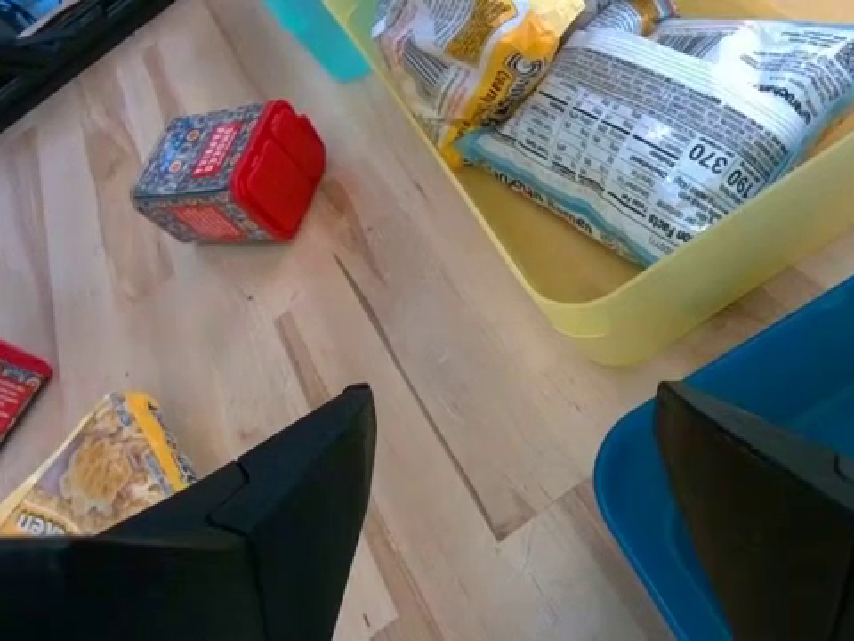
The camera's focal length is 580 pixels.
Pointing the TCP at the small red spice box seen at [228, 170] means moving it in the image up.
The Euclidean distance from the gripper fingertips to the yellow tray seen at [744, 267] is 0.12 m.
With the gripper as reference, the small red spice box sits to the left.
In the pointing direction, the distance still to close between the jaws and the small red spice box is 0.20 m.
